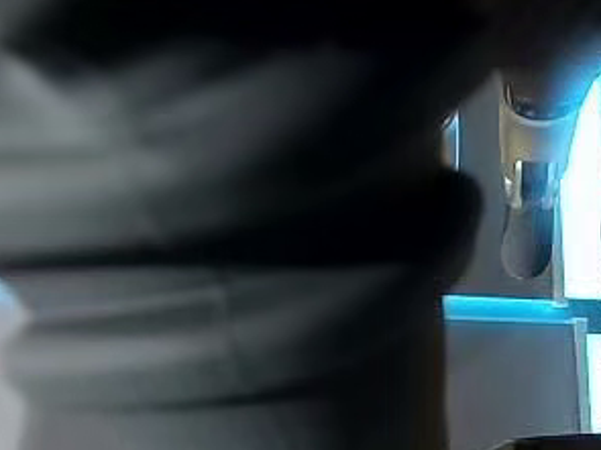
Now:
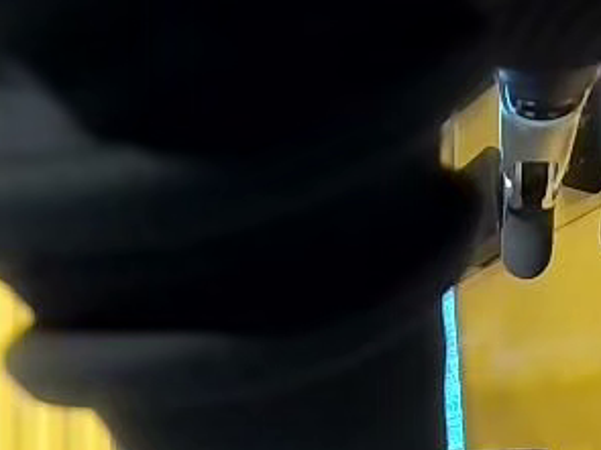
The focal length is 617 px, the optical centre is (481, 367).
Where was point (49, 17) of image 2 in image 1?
on the gripper
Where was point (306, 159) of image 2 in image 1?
on the gripper
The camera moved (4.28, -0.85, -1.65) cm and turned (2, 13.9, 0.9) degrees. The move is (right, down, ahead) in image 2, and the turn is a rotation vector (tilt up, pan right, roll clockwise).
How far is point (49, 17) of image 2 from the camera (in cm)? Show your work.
In image 1: it moves with the camera, so can't triangulate
Depth by eye ≈ 4.2 cm
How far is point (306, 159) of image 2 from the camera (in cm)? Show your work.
In image 1: it moves with the camera, so can't triangulate
Depth by eye ≈ 5.1 cm
